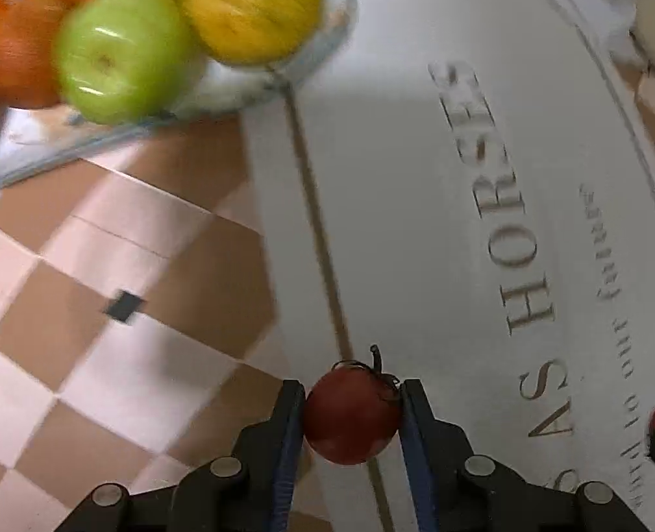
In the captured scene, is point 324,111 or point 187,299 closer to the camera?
point 187,299

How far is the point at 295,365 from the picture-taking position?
0.511 ft

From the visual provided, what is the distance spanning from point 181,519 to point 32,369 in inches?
5.11

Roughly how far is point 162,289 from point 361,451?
0.101m

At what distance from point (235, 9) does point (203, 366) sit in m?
0.137

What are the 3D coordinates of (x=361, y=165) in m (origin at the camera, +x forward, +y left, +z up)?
(0.176, -0.015, 0.046)

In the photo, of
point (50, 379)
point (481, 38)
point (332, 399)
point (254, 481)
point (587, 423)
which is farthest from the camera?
point (481, 38)

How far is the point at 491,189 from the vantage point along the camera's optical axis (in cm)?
18.4

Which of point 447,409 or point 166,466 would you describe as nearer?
point 166,466

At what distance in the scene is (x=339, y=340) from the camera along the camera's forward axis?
0.160 m

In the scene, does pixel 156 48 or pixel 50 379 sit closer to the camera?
pixel 156 48

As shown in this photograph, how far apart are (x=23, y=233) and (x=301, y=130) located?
0.464 ft

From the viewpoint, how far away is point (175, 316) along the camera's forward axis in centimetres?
15.3

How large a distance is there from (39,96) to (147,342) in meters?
0.129

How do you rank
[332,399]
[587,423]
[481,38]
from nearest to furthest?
1. [332,399]
2. [587,423]
3. [481,38]

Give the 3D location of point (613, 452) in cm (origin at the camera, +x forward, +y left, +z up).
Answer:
(16.8, -16.5, -10.7)

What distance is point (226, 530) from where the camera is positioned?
65mm

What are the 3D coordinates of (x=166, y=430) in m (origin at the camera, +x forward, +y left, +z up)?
(0.144, 0.067, -0.066)

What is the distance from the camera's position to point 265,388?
0.501 ft

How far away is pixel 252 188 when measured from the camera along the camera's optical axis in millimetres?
167

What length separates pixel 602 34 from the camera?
227 millimetres

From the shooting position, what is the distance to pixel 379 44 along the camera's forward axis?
7.53 inches

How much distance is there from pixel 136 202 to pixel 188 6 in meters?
0.085
